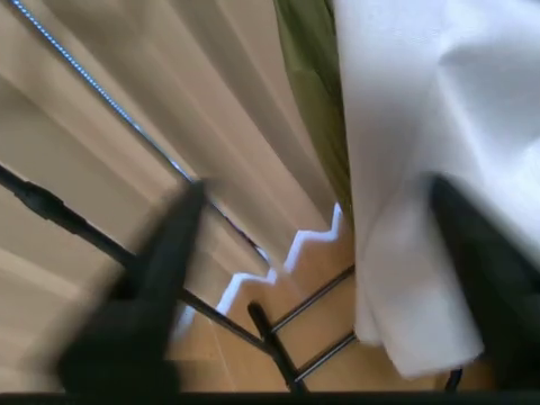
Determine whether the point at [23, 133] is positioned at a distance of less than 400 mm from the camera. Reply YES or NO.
NO.
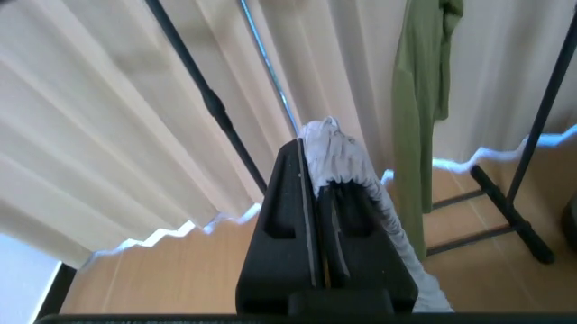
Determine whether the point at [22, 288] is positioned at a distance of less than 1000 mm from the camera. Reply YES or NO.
NO.
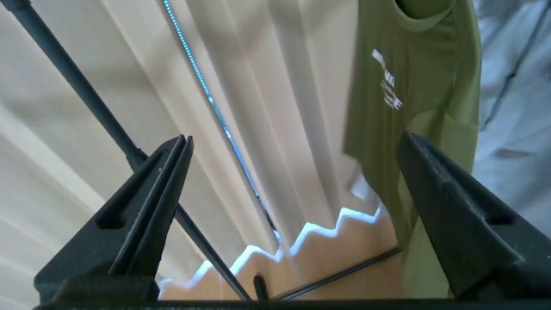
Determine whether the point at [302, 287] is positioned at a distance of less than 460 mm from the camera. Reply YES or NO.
NO.
